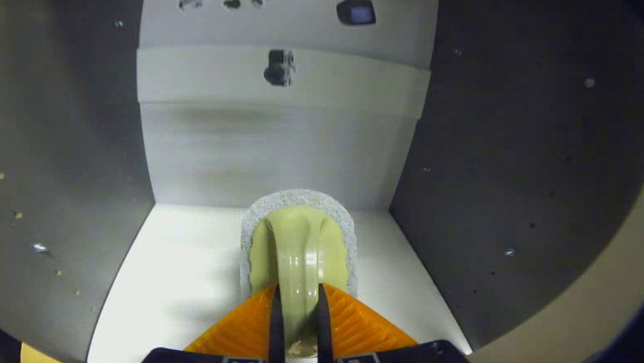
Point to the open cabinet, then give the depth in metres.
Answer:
[277, 147], 0.311 metres

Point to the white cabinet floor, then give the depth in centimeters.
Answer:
(169,287), 22.2 centimeters

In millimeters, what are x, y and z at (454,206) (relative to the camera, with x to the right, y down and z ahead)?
(139, 30, 259)

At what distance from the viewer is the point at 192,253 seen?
0.271 metres

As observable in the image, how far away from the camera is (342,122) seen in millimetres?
305

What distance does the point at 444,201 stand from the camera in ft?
0.908

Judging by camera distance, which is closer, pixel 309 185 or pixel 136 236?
pixel 136 236

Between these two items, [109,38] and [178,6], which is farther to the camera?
[178,6]

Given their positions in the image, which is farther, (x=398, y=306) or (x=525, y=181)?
(x=398, y=306)

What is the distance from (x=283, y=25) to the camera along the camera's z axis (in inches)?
8.95

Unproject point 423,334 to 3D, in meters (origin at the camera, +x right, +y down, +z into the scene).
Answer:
(0.105, 0.174, 0.214)

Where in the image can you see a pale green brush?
(296, 253)

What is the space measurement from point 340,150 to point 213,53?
196 millimetres

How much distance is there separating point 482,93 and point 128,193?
1.258 ft

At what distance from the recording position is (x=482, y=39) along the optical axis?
7.40 inches

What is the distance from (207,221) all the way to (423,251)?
27.7 cm

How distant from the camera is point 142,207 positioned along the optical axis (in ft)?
0.929

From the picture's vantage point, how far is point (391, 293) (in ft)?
0.865

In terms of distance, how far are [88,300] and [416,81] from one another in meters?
0.430

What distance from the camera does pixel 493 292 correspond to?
18.6 cm
